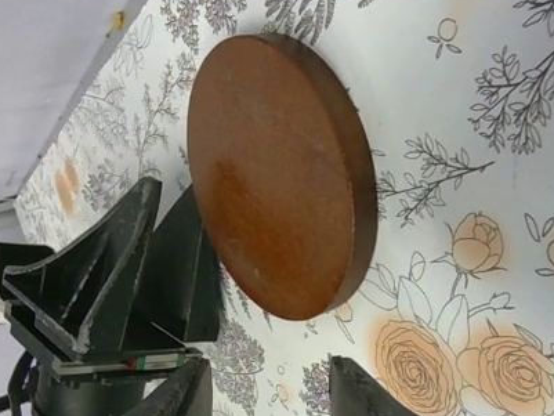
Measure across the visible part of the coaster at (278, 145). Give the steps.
Real size ≈ 10.1 cm
Edges: (247, 36), (320, 312)
Apparent size = √((320 − 247)² + (312 − 36)²) = 285 px
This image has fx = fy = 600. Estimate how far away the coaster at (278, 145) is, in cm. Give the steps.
Depth = focal length × real size / apparent size = 600 × 10.1 / 285 = 21.3 cm
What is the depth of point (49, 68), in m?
0.365
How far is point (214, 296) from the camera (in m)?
0.304
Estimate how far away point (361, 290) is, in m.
0.217
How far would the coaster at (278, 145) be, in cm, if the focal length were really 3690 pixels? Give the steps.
Depth = focal length × real size / apparent size = 3690 × 10.1 / 285 = 130.8 cm
